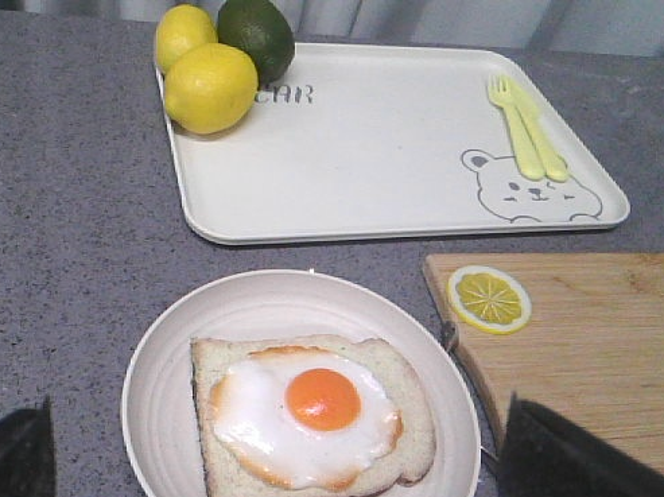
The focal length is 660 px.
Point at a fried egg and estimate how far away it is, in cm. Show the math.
Pixel: (305, 416)
Opposite edges: (252, 353), (354, 478)
Size in pixels = √((354 - 252)² + (478 - 353)²) = 161 px
Actual size ≈ 9.0 cm
Distance from the camera = focal length · actual size / size in pixels = 660 · 9.0 / 161 = 36.9 cm
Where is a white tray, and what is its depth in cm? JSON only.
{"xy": [352, 148], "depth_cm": 57.0}
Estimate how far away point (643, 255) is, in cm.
51.4
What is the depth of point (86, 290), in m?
0.426
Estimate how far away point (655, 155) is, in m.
0.642
